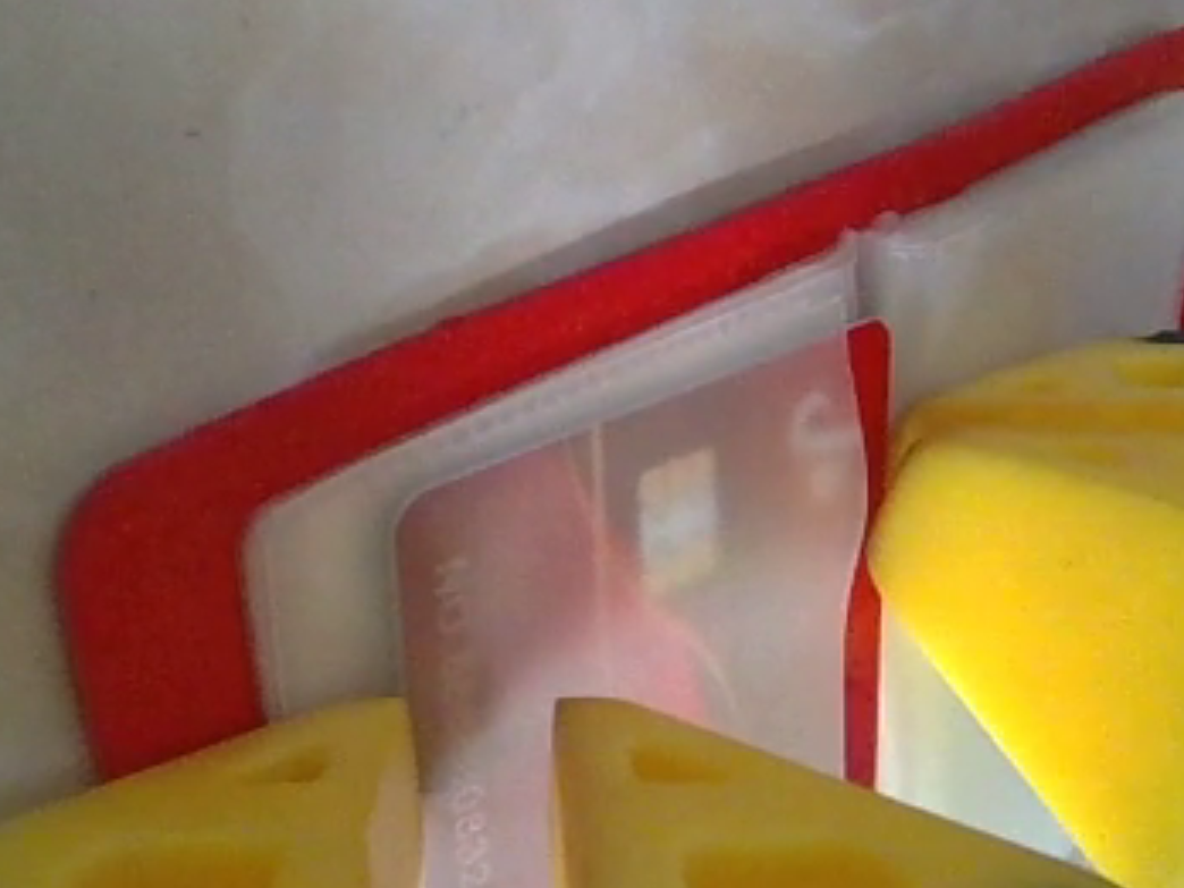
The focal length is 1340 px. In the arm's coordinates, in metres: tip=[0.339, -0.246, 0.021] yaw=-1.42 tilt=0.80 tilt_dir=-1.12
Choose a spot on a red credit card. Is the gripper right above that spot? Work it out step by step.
Red credit card: pixel (692, 535)
Going straight down, the gripper lands at: (456, 750)
Offset right in the picture: about 0.025 m
Offset up in the picture: about 0.009 m
Picture right, in the arm's axes = (cos(yaw), sin(yaw)) = (cos(-1.42), sin(-1.42)) = (0.150, -0.989)
Picture up, in the arm's axes = (-sin(yaw), cos(yaw)) = (0.989, 0.150)
Move = offset right * picture right + offset up * picture up = 0.025 * (0.150, -0.989) + 0.009 * (0.989, 0.150) = (0.013, -0.023) m
New position = tip + move = (0.339, -0.246) + (0.013, -0.023) = (0.352, -0.269) m
Length of the move = sqrt(0.013^2 + (-0.023)^2) = 0.026 m
Lined up (within 0.02 m)? 0.026 >= 0.02, so no
